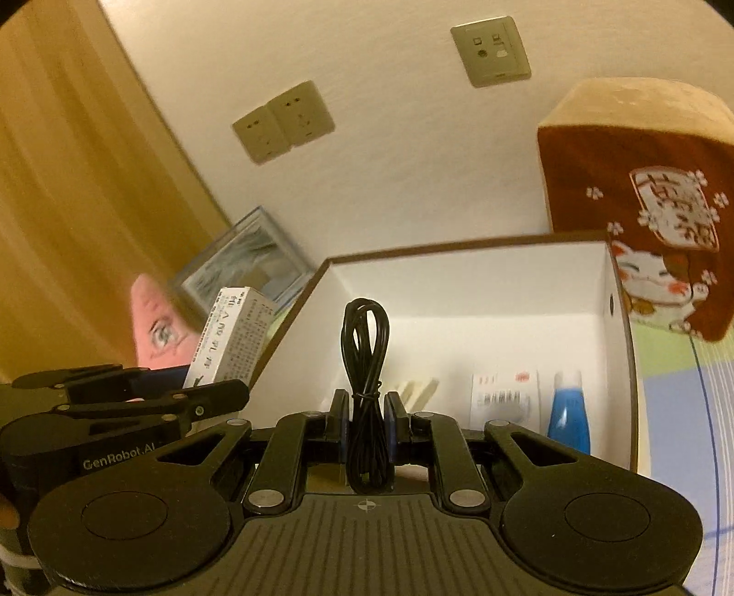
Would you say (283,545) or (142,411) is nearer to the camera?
(283,545)

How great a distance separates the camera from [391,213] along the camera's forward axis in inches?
21.53

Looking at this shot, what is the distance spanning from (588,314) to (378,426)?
338 millimetres

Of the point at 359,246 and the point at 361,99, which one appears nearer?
the point at 361,99

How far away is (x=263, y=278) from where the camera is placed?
0.599 meters

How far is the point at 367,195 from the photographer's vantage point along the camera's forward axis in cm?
53.4

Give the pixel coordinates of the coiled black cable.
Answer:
(366, 349)

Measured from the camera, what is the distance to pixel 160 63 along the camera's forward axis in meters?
0.411

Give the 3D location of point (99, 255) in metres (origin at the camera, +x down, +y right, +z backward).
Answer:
(-0.094, -0.403, -0.403)

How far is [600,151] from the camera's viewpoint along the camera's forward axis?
0.709 feet

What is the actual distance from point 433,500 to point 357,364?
0.282 feet

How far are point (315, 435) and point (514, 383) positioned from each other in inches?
9.88

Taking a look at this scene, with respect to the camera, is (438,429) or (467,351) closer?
(438,429)

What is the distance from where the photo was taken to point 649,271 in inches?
9.97

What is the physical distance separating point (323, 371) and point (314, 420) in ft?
1.134

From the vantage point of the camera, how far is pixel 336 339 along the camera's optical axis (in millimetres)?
459

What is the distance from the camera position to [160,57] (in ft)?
1.319

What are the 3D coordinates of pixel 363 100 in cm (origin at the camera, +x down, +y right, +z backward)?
(-30.9, -0.3, -42.0)
